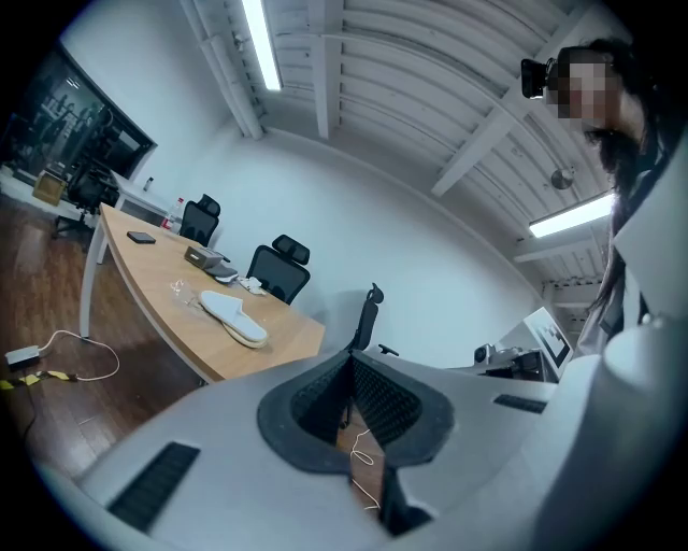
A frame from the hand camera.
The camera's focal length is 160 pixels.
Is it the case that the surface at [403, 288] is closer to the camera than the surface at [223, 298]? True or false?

False

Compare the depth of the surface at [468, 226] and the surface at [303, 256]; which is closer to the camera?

surface at [303, 256]

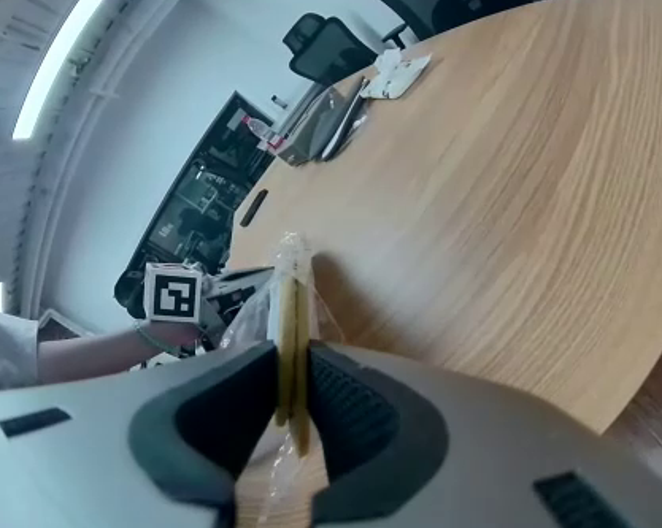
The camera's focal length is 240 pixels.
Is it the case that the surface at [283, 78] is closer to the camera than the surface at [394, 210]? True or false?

False

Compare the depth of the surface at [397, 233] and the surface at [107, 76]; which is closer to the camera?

surface at [397, 233]

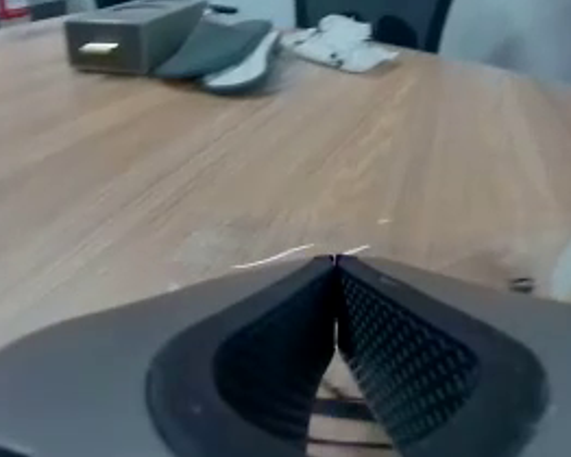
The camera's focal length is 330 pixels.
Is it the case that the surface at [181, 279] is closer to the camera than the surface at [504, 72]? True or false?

True

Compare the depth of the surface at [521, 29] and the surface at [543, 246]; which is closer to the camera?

surface at [543, 246]

